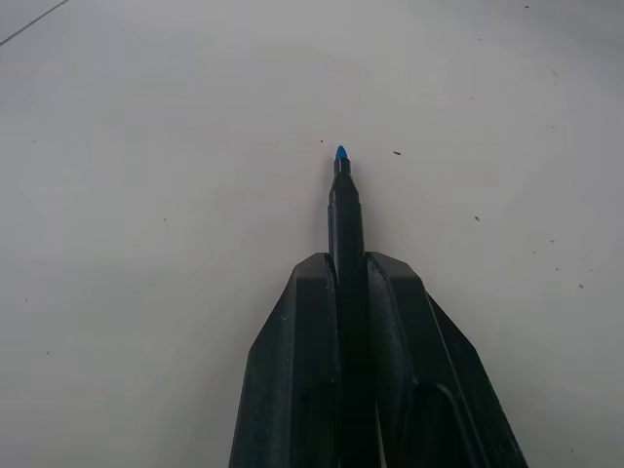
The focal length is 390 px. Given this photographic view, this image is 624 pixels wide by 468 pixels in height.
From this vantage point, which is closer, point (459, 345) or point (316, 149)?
point (459, 345)

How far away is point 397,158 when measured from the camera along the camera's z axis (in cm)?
12.6

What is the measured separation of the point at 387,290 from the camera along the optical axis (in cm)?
7.4

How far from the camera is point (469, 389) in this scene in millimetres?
61

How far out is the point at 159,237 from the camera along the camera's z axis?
0.107 metres

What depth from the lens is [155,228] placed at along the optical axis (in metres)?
0.108

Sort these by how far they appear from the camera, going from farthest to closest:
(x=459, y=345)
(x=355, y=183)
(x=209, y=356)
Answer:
(x=355, y=183) → (x=209, y=356) → (x=459, y=345)

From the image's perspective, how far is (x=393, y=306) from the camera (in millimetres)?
70

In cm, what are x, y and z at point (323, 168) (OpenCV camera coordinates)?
(0.4, -2.1, 12.3)

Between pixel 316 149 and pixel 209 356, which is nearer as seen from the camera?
pixel 209 356

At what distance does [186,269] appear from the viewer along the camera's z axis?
102 millimetres

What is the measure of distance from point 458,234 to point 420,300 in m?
0.051

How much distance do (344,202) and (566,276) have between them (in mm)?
70

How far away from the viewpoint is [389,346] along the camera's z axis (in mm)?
69

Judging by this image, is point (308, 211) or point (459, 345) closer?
point (459, 345)

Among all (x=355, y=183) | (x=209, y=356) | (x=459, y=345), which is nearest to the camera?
(x=459, y=345)

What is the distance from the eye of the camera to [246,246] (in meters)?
0.107

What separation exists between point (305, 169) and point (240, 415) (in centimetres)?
8.0

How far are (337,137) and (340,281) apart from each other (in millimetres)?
57

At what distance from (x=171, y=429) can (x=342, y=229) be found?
0.202ft

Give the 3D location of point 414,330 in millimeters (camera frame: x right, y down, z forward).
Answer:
(17, 16, 65)

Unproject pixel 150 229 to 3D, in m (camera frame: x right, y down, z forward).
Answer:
(-0.046, -0.002, 0.108)

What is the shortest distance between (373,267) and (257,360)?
0.034 meters
